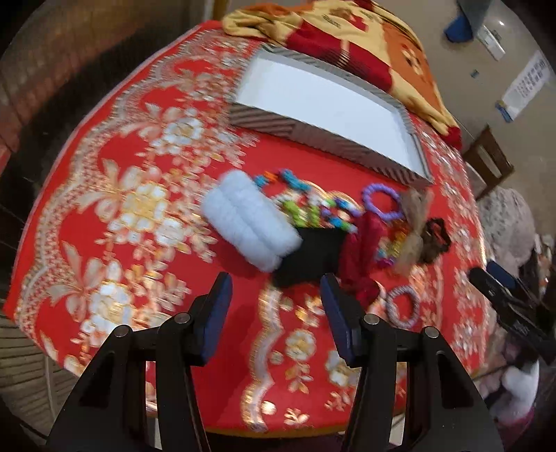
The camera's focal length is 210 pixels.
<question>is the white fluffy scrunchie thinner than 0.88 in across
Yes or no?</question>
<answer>no</answer>
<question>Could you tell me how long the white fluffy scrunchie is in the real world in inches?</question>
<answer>3.1 in</answer>
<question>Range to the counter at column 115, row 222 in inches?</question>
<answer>6.5 in</answer>
